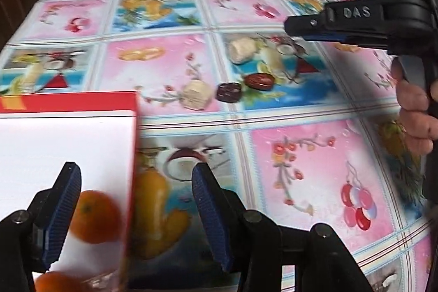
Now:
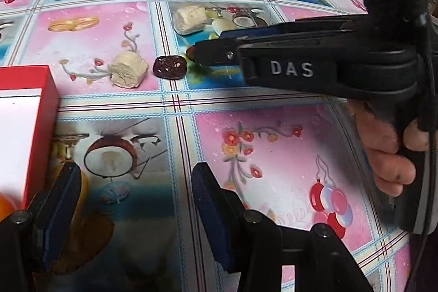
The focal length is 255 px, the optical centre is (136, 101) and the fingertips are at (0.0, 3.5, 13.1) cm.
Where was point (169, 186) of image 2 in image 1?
[233, 186]
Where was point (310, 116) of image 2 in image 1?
[341, 129]
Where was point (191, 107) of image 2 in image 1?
[247, 124]
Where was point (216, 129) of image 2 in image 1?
[267, 141]
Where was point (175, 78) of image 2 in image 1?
[233, 101]
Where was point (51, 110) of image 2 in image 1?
[135, 128]
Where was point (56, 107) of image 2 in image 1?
[137, 126]
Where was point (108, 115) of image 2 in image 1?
[182, 132]
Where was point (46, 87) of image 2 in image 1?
[134, 109]
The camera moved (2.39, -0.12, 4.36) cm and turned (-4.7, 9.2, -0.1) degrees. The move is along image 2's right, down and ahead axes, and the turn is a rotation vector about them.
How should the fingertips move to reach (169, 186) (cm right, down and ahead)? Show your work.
Same point in image 1: (233, 186)
Lens distortion: too large to triangulate
Depth ≈ 14.7 cm
Right of the camera ≈ 2.0 cm
Down from the camera ≈ 5.1 cm
Offset = (right, down, depth) - fingertips = (2.0, 5.1, 14.7) - (0.0, 3.5, 13.1) = (2.0, 1.6, 1.6) cm
Between the fingers? no
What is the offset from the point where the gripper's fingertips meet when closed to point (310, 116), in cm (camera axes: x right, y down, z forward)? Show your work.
Same point in image 1: (341, 129)
Lens distortion: too large to triangulate
Depth ≈ 17.3 cm
Right of the camera ≈ 14.2 cm
Down from the camera ≈ 1.2 cm
Offset = (right, down, depth) - fingertips = (14.2, 1.2, 17.3) - (0.0, 3.5, 13.1) = (14.2, -2.3, 4.2) cm
Between the fingers? no
